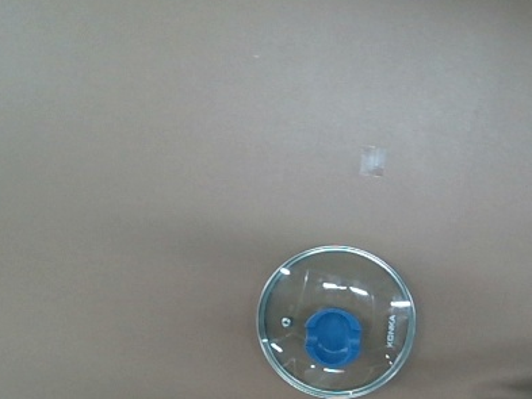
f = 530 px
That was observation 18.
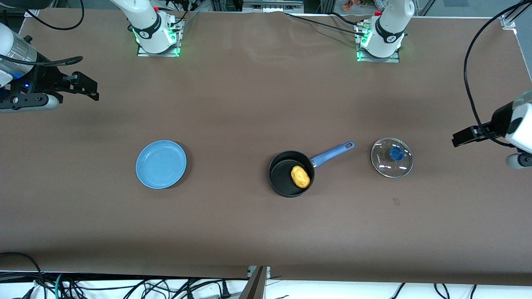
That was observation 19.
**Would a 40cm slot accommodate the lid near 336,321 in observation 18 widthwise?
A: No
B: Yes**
B

